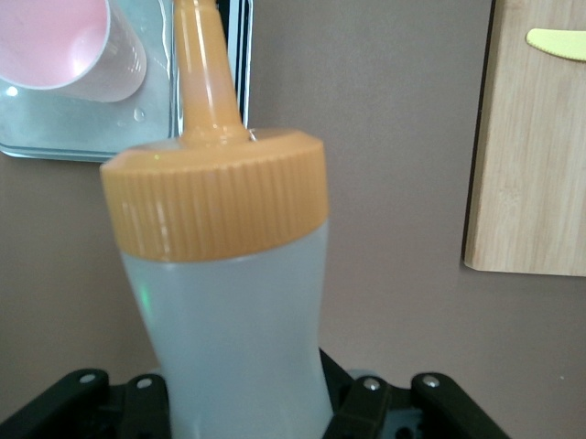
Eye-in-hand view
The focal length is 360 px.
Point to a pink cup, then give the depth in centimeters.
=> (63, 46), 24 centimeters
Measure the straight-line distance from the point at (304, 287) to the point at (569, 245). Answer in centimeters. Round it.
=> roughly 24 centimeters
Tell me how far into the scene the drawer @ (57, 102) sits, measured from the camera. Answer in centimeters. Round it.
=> not in the image
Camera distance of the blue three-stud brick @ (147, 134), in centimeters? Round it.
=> no blue three-stud brick in this image
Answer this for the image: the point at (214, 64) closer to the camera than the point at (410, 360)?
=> yes
